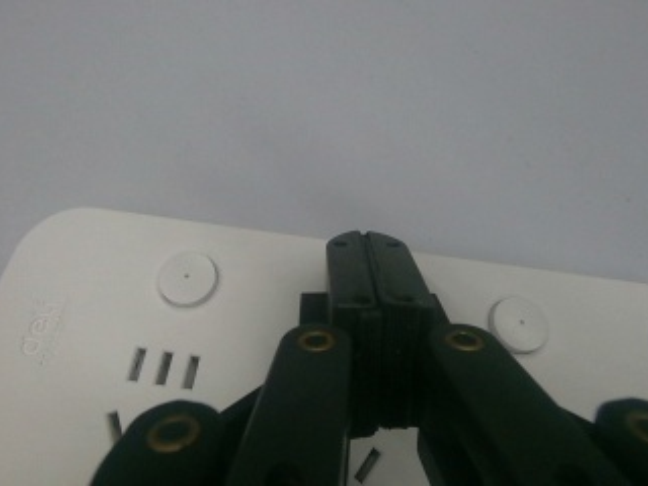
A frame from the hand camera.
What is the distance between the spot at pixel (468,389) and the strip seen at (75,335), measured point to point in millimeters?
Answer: About 86 mm
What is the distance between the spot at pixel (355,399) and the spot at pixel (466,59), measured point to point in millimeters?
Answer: About 163 mm
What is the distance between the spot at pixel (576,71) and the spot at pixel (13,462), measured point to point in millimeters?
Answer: About 232 mm
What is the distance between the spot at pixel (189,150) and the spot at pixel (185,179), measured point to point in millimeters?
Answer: About 12 mm
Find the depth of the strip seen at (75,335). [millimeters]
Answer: About 99 mm
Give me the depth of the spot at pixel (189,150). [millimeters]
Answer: About 159 mm
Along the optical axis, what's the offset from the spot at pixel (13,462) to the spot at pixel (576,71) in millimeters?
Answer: About 102 mm
